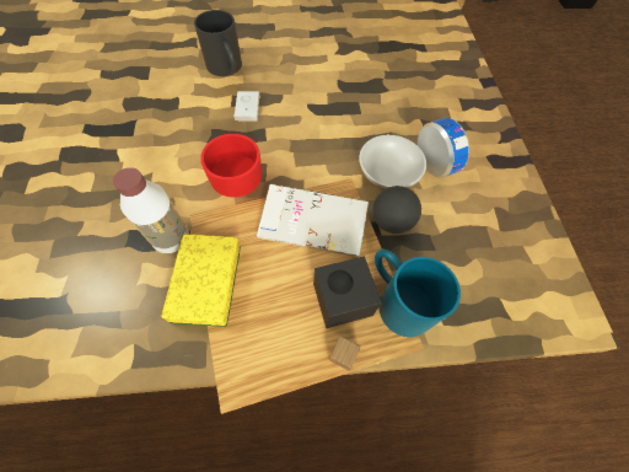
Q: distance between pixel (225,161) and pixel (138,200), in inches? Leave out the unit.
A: 7.6
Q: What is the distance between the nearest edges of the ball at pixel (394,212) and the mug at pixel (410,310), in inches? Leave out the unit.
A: 1.8
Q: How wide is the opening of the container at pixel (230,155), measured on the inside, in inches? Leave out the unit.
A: 3.0
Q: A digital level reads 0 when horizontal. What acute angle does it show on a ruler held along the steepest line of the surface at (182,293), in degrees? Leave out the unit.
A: 0
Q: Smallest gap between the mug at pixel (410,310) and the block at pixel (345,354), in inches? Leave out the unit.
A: 1.9
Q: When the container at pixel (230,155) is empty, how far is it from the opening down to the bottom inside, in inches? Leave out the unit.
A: 1.7
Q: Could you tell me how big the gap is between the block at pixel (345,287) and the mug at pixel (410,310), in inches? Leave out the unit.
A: 0.4
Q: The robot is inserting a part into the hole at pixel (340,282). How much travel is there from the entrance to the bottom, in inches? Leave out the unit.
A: 0.4
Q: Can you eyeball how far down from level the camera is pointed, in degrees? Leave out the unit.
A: 63
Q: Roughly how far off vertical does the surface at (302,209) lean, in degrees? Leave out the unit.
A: 79
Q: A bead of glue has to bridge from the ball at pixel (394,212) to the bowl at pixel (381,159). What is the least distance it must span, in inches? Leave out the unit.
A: 0.4
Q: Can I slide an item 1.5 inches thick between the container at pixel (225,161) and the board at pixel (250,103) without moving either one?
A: Yep
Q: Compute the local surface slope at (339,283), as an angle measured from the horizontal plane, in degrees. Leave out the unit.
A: 0
